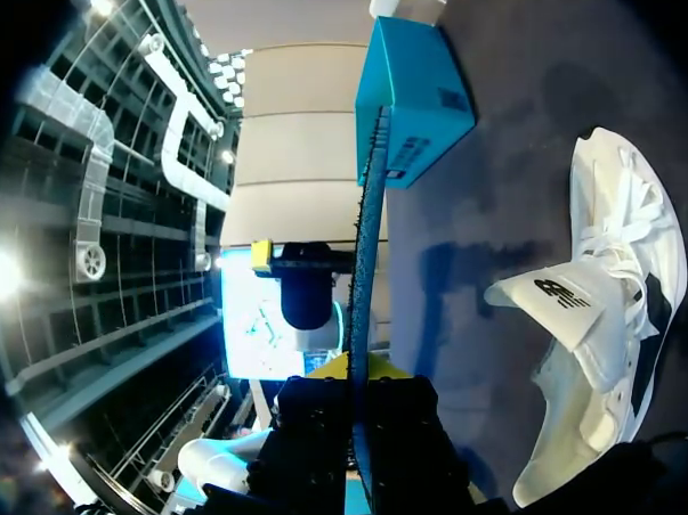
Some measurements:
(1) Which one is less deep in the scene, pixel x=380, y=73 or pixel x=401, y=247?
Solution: Pixel x=380, y=73
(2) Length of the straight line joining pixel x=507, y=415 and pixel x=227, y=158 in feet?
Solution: 22.5 feet
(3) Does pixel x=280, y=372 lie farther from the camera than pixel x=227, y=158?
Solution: No
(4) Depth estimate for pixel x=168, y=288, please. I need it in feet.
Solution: 14.6 feet
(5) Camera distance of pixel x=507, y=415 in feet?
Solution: 0.7 feet
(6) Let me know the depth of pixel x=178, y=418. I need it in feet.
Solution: 12.3 feet
